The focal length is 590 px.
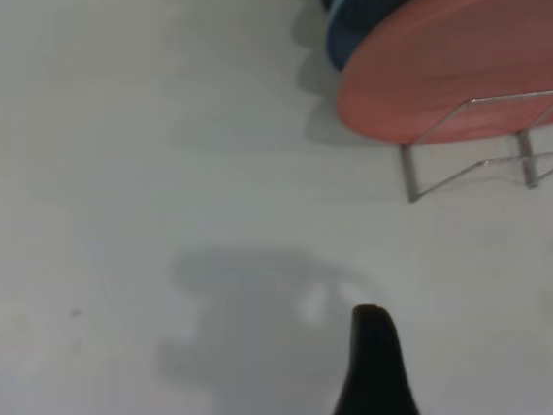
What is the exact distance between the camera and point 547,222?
0.430 m

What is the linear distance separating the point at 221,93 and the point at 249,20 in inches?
2.45

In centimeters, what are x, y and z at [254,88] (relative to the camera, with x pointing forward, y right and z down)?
(45.4, -1.7, -9.1)

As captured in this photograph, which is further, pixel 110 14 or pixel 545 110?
pixel 110 14

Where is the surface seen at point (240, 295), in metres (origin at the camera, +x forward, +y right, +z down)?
(0.428, -0.026, 0.064)

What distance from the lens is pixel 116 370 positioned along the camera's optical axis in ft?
1.383

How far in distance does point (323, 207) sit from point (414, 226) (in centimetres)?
6.8

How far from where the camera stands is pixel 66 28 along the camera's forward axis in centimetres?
46.6

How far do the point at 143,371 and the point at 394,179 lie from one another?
0.747ft

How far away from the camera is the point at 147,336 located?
1.394 feet

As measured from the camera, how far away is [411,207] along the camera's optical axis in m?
0.435

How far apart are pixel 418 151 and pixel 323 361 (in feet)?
0.553

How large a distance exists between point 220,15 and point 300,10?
0.062 m

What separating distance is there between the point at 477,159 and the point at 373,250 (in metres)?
0.103

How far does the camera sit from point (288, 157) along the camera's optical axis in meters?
0.444

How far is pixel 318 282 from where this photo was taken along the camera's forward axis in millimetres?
428

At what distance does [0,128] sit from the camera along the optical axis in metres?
0.454

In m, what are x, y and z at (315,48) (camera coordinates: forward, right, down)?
(0.458, 0.030, -0.122)

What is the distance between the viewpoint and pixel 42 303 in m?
0.431
